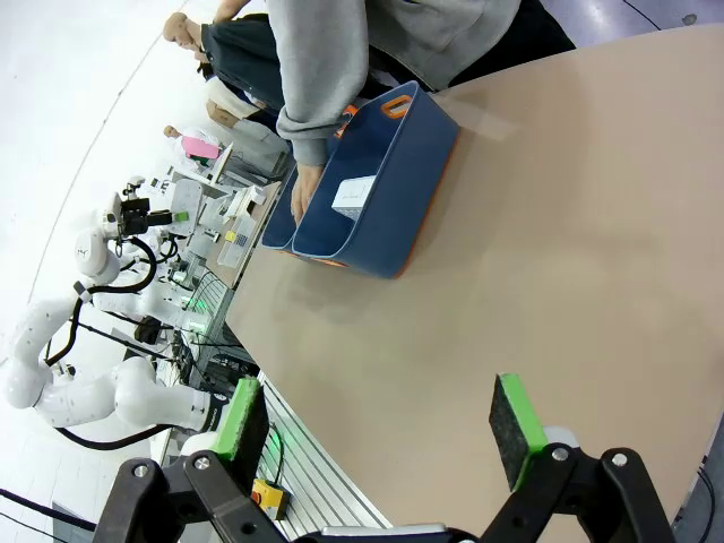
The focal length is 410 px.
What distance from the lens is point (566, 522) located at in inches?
9.55

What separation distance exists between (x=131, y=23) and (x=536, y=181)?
5.50m

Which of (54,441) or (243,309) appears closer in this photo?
(243,309)

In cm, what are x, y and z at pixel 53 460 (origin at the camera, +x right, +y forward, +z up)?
(-309.6, 296.1, -181.8)

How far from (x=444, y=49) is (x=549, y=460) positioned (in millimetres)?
724

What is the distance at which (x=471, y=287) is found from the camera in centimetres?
42.9

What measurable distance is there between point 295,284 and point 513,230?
1.674 feet

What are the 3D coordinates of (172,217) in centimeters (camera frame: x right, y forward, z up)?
(-46.1, 91.1, 14.9)

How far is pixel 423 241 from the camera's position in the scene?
529 millimetres

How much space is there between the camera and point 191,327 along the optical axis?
212.5 cm

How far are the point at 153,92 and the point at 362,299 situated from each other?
16.623 feet

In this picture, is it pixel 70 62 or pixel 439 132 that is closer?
pixel 439 132

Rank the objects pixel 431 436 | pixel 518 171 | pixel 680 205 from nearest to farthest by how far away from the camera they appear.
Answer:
pixel 680 205
pixel 431 436
pixel 518 171

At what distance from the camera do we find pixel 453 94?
623 mm

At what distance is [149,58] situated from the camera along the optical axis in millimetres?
4077

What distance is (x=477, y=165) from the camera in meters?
0.50

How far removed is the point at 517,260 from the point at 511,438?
0.988 ft

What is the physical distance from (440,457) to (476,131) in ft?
1.37

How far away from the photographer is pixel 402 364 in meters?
0.47

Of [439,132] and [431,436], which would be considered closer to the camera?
[431,436]

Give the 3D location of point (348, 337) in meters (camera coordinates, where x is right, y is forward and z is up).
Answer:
(-0.020, 0.587, -0.084)

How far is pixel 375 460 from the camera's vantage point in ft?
1.43

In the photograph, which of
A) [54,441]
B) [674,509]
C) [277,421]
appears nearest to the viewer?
[674,509]
